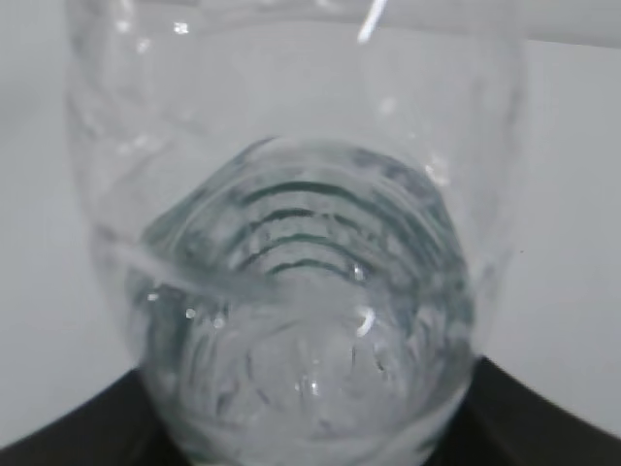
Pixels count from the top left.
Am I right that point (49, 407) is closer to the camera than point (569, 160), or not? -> yes
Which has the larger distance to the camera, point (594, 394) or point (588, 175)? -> point (588, 175)
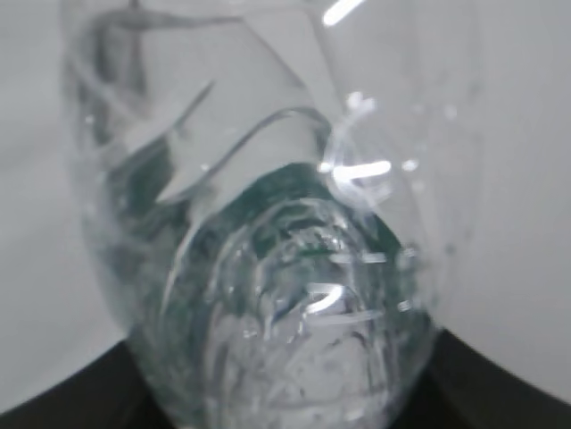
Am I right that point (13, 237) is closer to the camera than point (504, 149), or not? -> yes
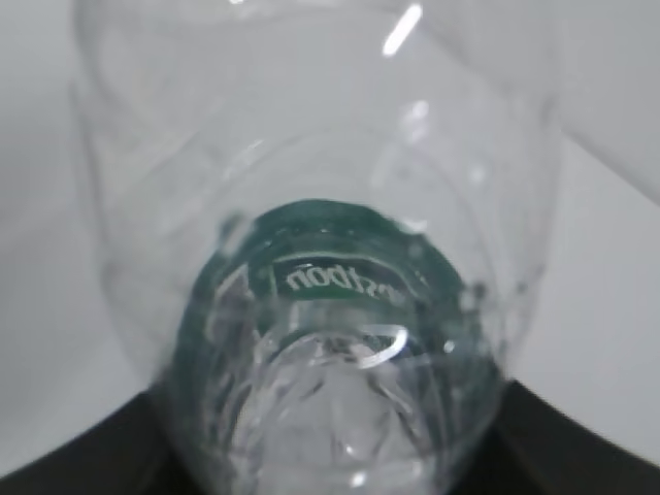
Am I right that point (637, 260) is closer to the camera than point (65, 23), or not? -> no
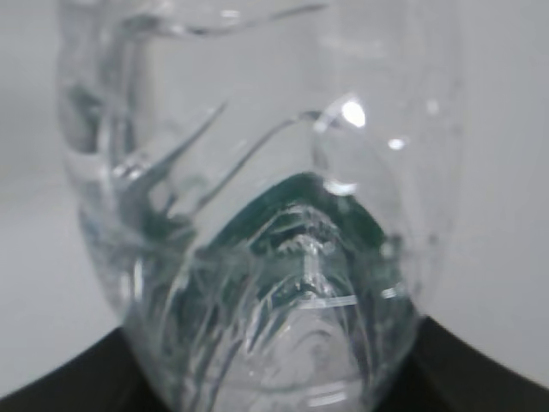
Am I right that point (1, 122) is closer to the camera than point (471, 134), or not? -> yes
